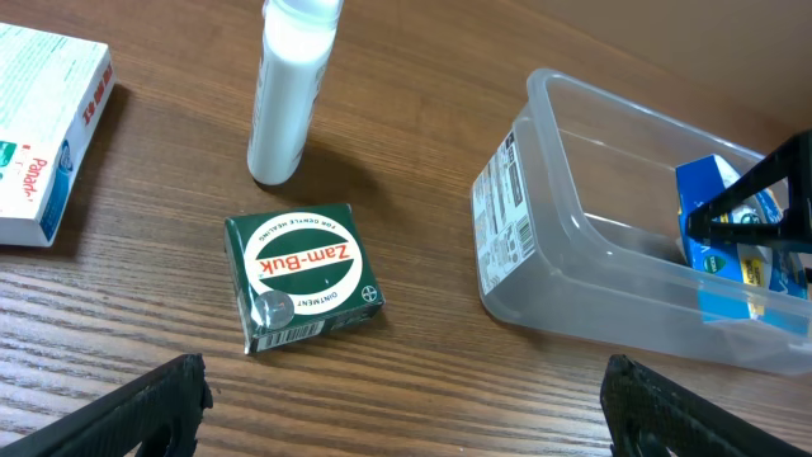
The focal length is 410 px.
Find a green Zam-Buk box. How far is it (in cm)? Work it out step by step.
Location: (306, 284)
Edges: (235, 286), (367, 261)
Size in pixels = √((367 − 235)² + (286 − 261)²) = 134 px
Real size ≈ 6.1 cm
Distance from the camera = focal length × real size ÷ size in pixels = 410 × 6.1 ÷ 134 = 18.7 cm
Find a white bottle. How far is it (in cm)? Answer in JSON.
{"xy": [300, 19], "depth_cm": 17.7}
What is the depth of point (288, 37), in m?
0.176
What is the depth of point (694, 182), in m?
0.284
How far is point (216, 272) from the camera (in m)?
0.205
